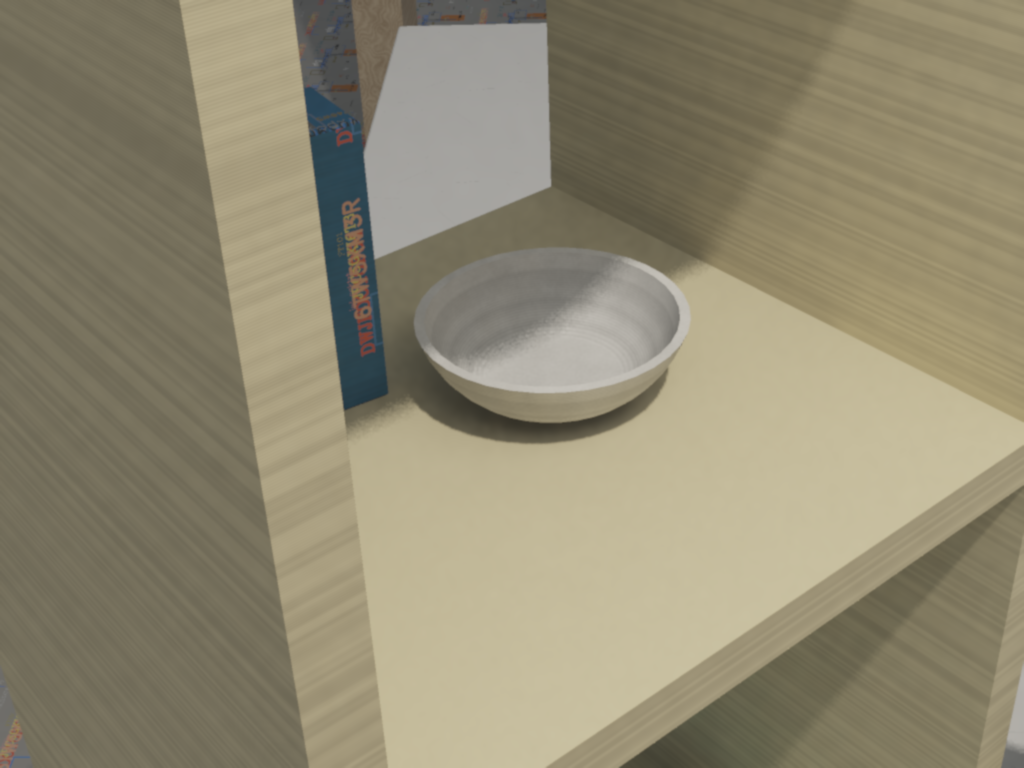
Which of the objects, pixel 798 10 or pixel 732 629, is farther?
pixel 798 10

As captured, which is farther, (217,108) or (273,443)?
(273,443)

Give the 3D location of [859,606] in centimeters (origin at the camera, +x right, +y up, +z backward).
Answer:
(11.9, -7.6, -50.8)

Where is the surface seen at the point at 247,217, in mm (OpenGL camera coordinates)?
(-38, 24, -211)

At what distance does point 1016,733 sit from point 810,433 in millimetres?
362

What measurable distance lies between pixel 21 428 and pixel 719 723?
356 millimetres

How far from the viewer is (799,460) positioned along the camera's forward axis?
1.344ft

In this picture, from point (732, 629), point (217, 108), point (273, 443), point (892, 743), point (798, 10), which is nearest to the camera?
point (217, 108)

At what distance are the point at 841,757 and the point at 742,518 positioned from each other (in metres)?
0.200

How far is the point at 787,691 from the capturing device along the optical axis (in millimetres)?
561

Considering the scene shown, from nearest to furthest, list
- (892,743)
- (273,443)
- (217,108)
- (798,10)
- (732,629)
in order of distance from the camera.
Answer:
(217,108)
(273,443)
(732,629)
(798,10)
(892,743)

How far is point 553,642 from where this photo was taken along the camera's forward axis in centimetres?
35.5

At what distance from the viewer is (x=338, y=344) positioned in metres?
0.424

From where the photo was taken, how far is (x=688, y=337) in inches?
18.25

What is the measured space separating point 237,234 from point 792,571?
0.677 feet

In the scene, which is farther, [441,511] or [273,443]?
[441,511]

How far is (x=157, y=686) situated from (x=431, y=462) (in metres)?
0.109

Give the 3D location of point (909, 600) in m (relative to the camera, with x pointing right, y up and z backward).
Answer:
(0.130, -0.071, -0.487)

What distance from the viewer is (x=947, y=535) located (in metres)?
0.405

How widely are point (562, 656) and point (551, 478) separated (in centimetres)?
6.8

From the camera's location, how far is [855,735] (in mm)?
538

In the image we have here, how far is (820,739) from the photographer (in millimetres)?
556

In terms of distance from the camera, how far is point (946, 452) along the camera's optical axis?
41.0cm
